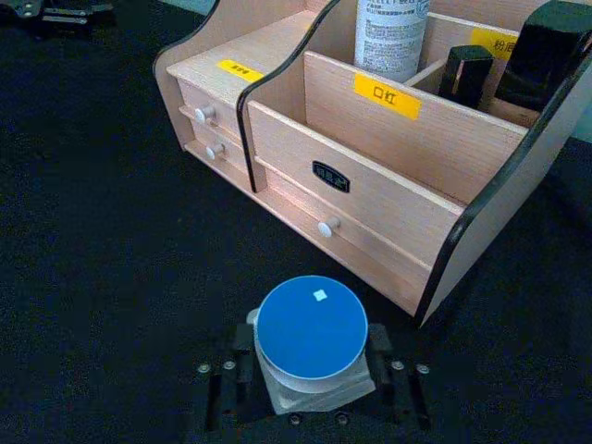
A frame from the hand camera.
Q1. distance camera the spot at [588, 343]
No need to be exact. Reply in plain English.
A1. The estimated depth of the spot at [588, 343] from the camera is 21 cm.

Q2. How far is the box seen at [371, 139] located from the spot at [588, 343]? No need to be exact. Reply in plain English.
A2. In the real scene, the box seen at [371, 139] and the spot at [588, 343] are separated by 18 cm, point to point.

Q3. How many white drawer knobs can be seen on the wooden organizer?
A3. Three knobs

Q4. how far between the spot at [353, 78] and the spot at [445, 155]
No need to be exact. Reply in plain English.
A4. Measured point to point, the spot at [353, 78] and the spot at [445, 155] are 8 cm apart.

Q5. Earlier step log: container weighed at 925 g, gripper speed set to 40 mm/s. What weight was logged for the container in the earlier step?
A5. The container was logged at 925 g.

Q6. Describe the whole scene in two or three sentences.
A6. A gripper at the bottom of the view holds a container with a round blue top above a black surface. Behind it stands a light wooden organizer with dark-edged sides, small drawers and yellow labels. A white bottle and some black items sit in its upper compartments.

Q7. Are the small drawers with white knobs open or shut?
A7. Shut

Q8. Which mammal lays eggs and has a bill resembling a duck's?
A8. The platypus lays eggs and has a duck-like bill.

